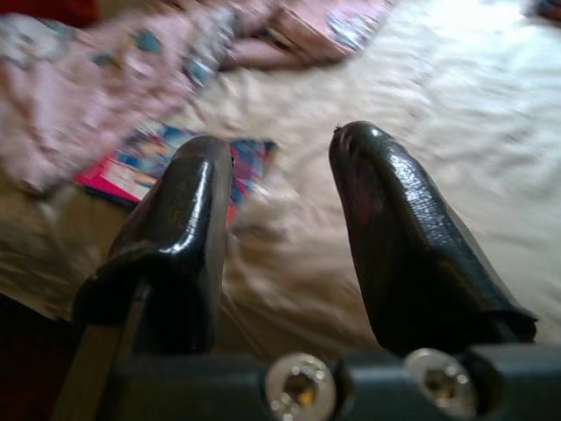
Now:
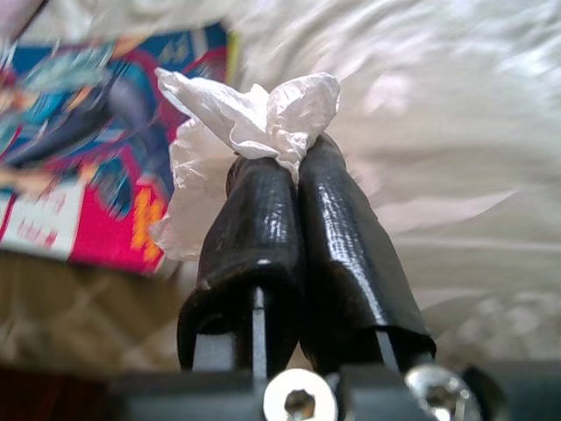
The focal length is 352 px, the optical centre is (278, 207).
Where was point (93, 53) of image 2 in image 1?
hidden
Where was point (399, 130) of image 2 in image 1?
hidden
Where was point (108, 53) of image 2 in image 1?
hidden
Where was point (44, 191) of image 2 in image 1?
hidden
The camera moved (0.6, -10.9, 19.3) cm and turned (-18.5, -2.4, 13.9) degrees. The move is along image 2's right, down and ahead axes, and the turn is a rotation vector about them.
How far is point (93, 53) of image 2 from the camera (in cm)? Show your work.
Same point in image 1: hidden, so can't triangulate
Estimated depth ≈ 23.3 cm
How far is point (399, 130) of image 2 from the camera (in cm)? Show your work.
Same point in image 1: hidden, so can't triangulate
Estimated depth ≈ 17.3 cm
